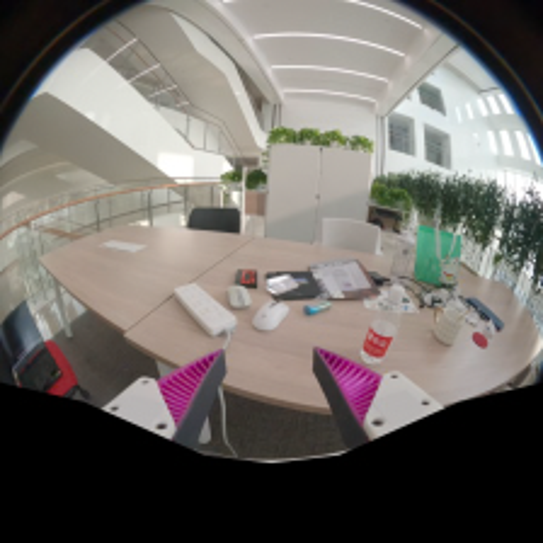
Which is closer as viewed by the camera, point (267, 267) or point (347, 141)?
point (267, 267)

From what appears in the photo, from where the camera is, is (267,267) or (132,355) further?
(132,355)

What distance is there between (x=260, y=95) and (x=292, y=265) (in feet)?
26.595

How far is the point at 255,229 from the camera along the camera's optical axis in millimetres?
3399

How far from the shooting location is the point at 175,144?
3.146 metres

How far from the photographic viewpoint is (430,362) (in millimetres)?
368

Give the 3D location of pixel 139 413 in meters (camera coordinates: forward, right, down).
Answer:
(0.058, -0.056, 0.060)

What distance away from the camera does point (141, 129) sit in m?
2.241

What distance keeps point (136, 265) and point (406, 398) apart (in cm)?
99.3

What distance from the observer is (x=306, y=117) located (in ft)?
20.952

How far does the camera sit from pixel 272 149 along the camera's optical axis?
2718 mm

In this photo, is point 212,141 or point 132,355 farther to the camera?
point 212,141

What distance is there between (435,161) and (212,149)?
7277 millimetres

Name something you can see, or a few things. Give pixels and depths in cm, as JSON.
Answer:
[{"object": "green bag", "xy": [430, 253], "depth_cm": 74.4}, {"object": "long white box", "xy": [207, 309], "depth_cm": 50.8}, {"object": "counter", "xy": [146, 272], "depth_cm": 73.8}]

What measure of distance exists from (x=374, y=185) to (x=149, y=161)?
11.632ft

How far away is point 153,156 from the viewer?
272.1 centimetres

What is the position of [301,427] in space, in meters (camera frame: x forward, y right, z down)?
(1.058, 0.184, 1.002)

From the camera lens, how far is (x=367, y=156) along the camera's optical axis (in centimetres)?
247.3
